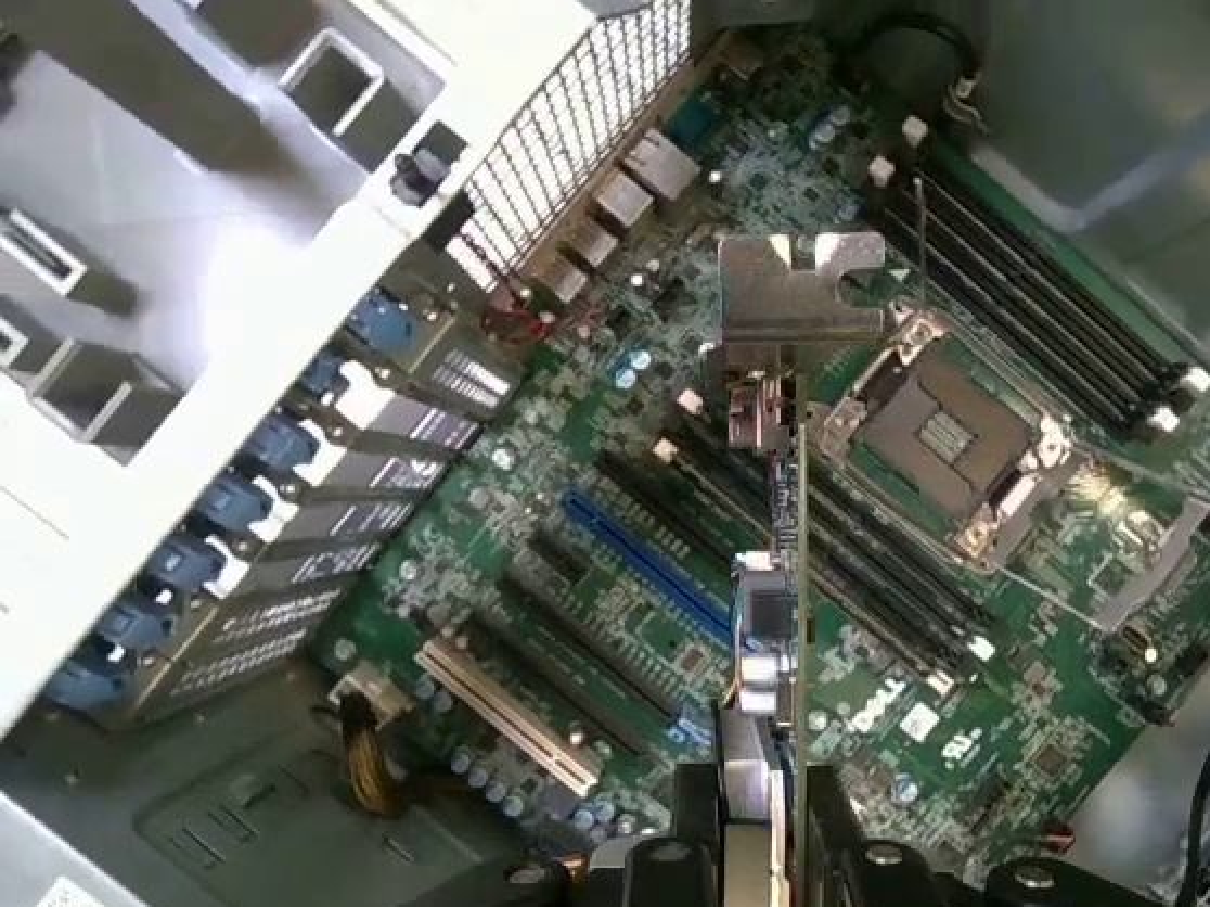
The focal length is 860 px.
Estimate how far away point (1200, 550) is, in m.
0.34
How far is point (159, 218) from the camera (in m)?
0.35
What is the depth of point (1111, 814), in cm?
35.8
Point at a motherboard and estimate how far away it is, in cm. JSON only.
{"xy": [1052, 513], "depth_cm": 34.3}
